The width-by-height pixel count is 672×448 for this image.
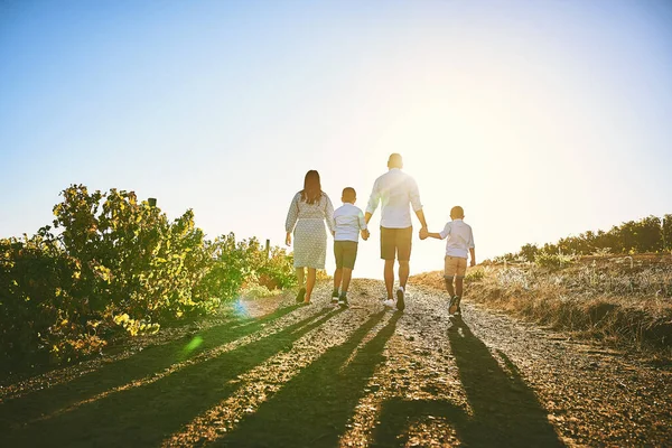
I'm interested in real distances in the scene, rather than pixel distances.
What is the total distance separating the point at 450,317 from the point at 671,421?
3.85 metres

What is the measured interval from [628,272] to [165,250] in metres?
8.97

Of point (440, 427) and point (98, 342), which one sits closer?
point (440, 427)

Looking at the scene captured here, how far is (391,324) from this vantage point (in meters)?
5.20

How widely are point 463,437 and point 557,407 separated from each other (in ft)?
2.89

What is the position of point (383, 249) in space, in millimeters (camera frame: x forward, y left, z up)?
(7012, -819, -434)

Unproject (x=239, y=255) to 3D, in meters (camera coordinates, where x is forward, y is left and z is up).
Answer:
(9.45, 2.25, -0.74)

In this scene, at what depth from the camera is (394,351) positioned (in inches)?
147

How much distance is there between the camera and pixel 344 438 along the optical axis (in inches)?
79.7

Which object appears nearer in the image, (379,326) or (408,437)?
(408,437)

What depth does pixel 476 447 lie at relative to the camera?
1968 mm

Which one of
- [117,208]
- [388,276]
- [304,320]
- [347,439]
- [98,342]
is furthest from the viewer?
[388,276]

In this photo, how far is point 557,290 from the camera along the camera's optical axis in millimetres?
7211

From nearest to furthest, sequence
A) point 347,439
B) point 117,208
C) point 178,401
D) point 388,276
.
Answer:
point 347,439 → point 178,401 → point 117,208 → point 388,276

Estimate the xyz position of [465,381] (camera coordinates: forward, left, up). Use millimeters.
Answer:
(2941, -934, -1136)

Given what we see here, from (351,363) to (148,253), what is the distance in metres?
2.84

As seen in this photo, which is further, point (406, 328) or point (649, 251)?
point (649, 251)

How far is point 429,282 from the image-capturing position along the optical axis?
13.8 m

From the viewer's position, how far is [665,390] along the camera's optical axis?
300 cm

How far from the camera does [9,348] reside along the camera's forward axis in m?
3.34

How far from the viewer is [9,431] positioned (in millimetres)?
2094

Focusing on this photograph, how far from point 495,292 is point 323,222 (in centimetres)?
425

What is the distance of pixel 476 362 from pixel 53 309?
3.66 meters
